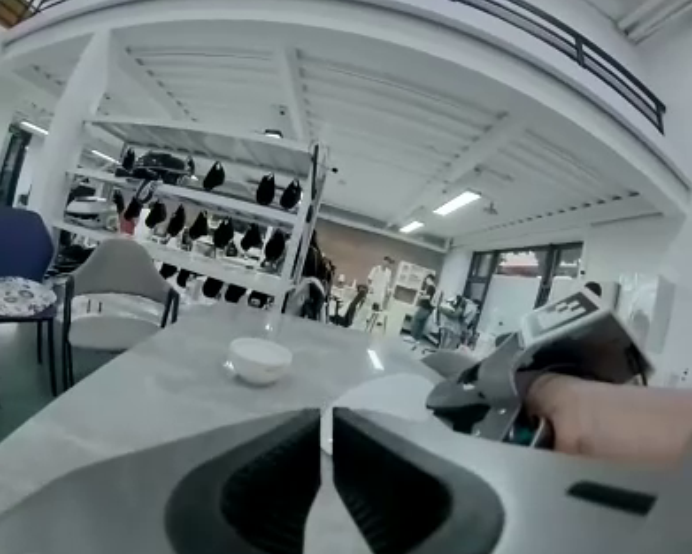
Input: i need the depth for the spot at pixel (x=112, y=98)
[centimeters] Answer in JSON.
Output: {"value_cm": 261.4}
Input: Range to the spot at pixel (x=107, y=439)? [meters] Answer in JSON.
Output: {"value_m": 0.168}
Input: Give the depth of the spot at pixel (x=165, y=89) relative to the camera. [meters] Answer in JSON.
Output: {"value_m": 2.599}
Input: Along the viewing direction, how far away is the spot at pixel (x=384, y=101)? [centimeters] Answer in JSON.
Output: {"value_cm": 231.4}
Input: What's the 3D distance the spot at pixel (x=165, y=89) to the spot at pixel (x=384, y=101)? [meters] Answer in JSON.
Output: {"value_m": 2.796}
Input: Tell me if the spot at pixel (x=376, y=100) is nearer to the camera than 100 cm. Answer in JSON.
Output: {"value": false}
